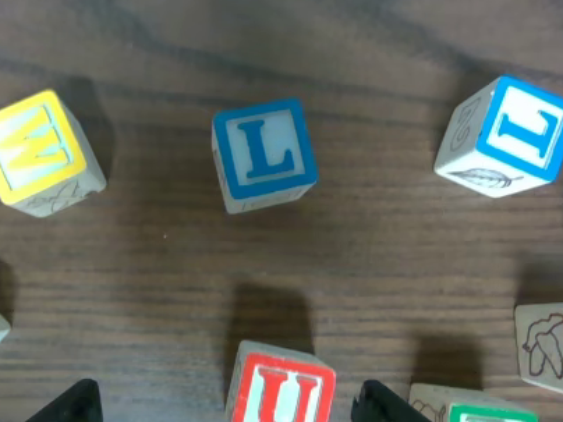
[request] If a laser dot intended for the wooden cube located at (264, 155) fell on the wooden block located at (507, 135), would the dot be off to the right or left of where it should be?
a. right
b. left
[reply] a
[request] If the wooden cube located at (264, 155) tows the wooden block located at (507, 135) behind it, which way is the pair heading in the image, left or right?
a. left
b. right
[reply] a
